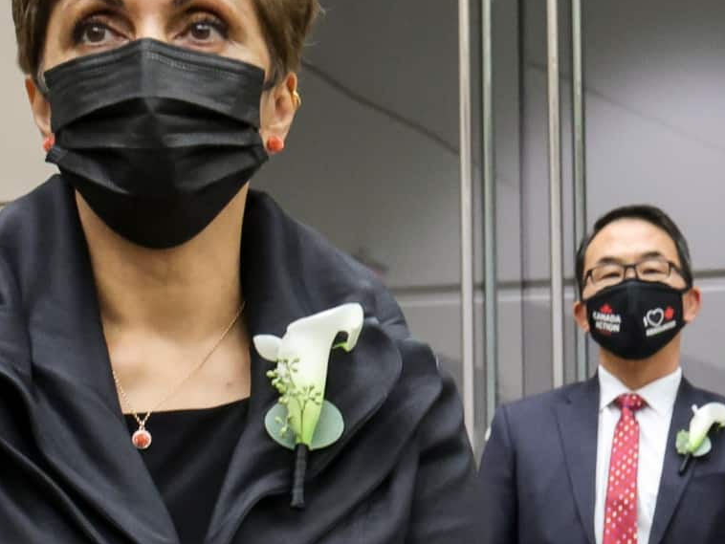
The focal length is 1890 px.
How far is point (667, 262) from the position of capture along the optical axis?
14.9 ft

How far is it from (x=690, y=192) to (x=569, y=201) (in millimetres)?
353

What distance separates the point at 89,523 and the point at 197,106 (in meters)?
0.39

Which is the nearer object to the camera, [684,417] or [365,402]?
[365,402]

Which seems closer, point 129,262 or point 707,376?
point 129,262

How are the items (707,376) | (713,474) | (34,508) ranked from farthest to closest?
1. (707,376)
2. (713,474)
3. (34,508)

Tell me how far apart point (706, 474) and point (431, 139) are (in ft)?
5.23

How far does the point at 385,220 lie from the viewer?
555 centimetres

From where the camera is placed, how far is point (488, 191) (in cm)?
526

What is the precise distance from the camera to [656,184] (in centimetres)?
545

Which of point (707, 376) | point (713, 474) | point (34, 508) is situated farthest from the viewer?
point (707, 376)

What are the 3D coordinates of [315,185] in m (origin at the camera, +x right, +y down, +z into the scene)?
(-0.14, -0.25, 5.57)

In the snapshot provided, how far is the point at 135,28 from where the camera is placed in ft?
5.62

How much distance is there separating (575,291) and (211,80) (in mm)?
3700

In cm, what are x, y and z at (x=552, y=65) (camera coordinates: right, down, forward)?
(53, -57, 526)

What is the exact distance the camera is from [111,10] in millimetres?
1722

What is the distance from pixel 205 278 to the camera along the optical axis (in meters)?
1.79

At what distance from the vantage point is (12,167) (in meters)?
5.24

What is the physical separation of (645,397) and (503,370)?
3.03ft

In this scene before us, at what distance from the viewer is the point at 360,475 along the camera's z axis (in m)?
1.68

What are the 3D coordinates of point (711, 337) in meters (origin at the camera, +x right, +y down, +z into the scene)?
(0.99, 0.18, 5.41)

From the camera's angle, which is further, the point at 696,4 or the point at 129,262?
the point at 696,4

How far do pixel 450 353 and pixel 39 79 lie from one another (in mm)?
3685
